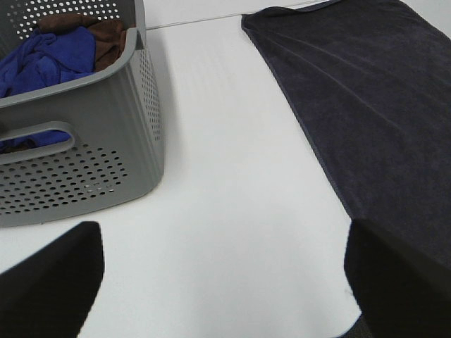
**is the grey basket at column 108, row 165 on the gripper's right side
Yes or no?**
No

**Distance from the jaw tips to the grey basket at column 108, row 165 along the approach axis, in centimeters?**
Something like 23.4 cm.

